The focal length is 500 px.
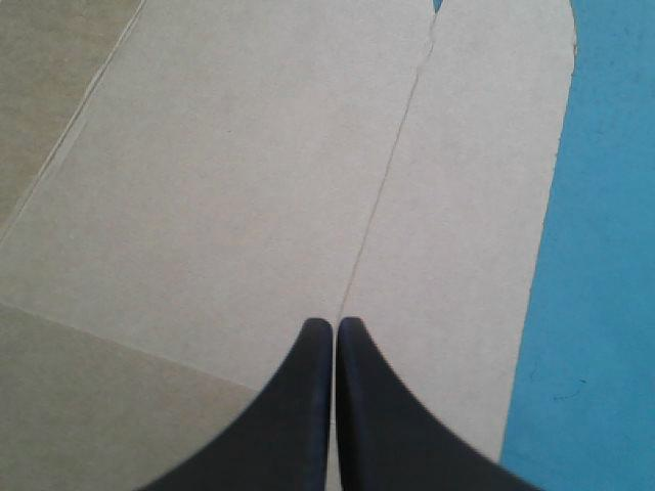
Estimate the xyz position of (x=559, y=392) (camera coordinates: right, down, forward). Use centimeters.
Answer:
(12.5, 9.2, 27.3)

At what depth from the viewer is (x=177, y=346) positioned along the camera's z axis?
0.258m

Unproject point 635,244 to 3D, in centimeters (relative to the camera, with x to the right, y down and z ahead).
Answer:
(18.6, 1.4, 30.8)

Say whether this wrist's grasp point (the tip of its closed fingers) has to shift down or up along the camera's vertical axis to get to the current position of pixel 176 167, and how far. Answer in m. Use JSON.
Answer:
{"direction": "up", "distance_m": 0.064}

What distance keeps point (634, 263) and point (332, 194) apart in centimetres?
18.4

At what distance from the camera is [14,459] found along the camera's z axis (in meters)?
0.235

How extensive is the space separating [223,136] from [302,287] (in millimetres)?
103

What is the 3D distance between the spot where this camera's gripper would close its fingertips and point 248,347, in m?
0.149

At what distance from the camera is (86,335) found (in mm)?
257

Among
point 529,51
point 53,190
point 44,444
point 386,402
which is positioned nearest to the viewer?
point 386,402

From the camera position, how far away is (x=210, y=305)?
26.7cm

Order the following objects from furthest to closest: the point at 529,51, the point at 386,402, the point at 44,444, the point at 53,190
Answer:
the point at 529,51 → the point at 53,190 → the point at 44,444 → the point at 386,402

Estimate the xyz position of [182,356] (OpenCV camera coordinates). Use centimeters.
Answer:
(-7.3, 6.8, 25.7)

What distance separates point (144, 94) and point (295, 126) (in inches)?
3.65

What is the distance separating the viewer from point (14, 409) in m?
0.243

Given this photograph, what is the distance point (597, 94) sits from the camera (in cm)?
34.2

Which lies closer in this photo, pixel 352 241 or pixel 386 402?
pixel 386 402

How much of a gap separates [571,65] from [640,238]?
12.6 centimetres

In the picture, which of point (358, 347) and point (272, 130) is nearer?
point (358, 347)

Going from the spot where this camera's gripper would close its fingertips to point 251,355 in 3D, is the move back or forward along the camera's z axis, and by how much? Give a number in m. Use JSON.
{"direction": "forward", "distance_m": 0.138}

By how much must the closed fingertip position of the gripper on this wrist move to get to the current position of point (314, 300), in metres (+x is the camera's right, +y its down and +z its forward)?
(-0.008, 0.011, 0.152)

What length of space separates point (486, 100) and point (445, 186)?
70 millimetres

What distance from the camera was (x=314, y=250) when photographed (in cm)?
28.4

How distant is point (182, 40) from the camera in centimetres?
32.4

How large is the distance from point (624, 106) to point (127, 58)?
324 mm

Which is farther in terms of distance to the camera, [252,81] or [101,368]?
[252,81]

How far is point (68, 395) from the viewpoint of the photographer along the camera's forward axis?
0.247 m
